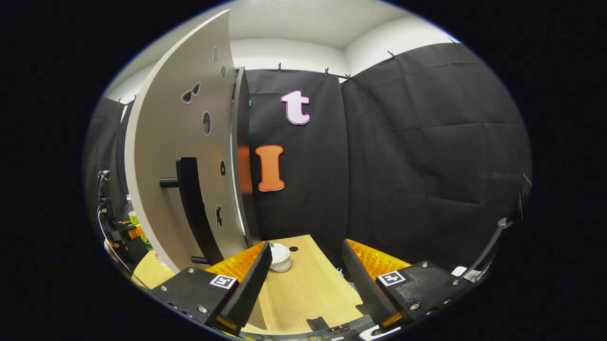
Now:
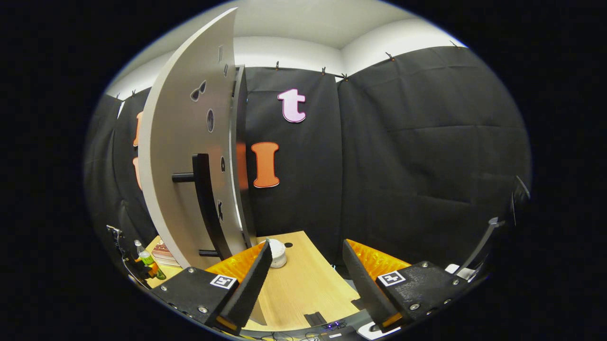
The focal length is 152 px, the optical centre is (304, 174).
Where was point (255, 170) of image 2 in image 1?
[260, 174]
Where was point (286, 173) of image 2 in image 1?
[291, 176]
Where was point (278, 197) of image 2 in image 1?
[284, 200]
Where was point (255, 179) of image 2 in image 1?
[259, 182]
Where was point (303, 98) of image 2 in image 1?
[307, 100]
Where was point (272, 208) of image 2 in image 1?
[277, 212]
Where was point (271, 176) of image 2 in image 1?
[276, 179]
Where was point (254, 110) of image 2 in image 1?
[257, 113]
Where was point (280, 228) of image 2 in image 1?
[285, 232]
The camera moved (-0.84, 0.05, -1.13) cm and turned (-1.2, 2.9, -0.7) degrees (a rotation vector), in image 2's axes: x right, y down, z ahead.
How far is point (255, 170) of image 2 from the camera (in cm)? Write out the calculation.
Match in image 1: (260, 174)
Lens distortion: small
Corrected for the turn = (260, 174) rotated by (1.2, -2.9, 0.7) degrees = (252, 170)
Shift in x = 252 − 255 = -3 px, too small to triangulate
Estimated depth ≈ 57.4 cm
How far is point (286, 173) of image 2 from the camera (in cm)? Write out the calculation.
Match in image 1: (291, 176)
Lens distortion: small
Corrected for the turn = (291, 176) rotated by (1.2, -2.9, 0.7) degrees = (283, 173)
Shift in x = 283 − 286 = -3 px, too small to triangulate
Estimated depth ≈ 63.1 cm
